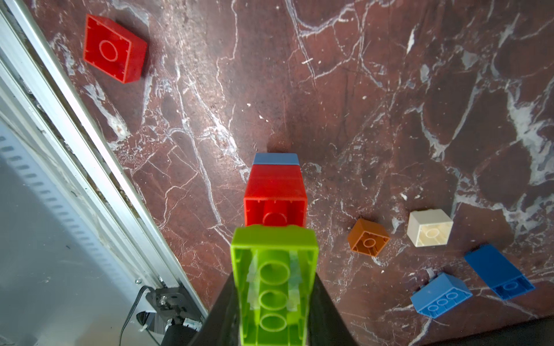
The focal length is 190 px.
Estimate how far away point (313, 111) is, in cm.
18.0
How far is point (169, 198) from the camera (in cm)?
23.8
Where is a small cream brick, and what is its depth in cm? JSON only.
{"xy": [430, 224], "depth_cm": 20.3}
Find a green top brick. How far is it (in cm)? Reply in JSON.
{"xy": [274, 254], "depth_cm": 7.5}
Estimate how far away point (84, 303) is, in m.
0.357
